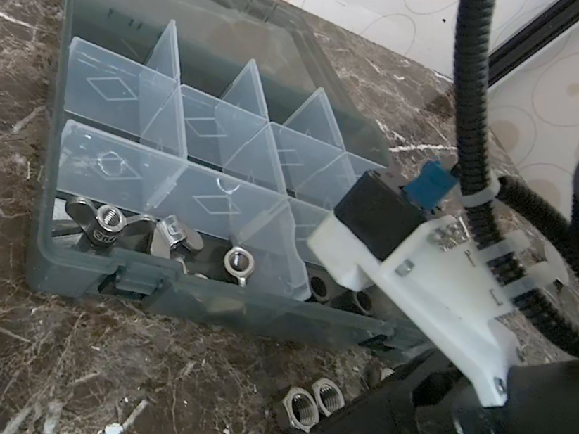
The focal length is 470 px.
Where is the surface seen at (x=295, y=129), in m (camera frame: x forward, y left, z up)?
(0.432, -0.001, 0.072)

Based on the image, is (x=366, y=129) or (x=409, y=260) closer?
(x=409, y=260)

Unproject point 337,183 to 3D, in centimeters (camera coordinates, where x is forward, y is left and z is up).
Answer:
(38.4, -3.1, 2.4)

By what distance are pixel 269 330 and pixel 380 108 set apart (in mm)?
395

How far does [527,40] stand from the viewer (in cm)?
88.7

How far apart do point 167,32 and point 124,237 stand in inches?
5.80

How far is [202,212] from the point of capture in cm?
30.2

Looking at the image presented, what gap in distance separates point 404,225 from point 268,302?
8.6 centimetres

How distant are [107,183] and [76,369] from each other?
3.90 inches

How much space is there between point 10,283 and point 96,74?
0.433ft

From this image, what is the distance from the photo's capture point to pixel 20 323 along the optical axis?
211 mm

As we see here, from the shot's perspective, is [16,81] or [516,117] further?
[516,117]

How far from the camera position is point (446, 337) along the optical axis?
8.34 inches

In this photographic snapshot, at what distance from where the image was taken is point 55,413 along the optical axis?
205mm

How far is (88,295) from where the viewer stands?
24.4cm

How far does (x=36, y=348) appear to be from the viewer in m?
0.212

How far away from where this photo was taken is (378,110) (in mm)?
629

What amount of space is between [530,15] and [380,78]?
32.5 cm

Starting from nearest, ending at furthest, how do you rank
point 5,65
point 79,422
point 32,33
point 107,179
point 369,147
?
point 79,422 < point 107,179 < point 5,65 < point 32,33 < point 369,147

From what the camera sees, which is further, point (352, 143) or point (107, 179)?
point (352, 143)

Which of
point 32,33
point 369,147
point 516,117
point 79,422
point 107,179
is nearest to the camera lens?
point 79,422

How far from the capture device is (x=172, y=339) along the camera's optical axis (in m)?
0.270

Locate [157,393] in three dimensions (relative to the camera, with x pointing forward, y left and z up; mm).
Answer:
(248, 70, -88)
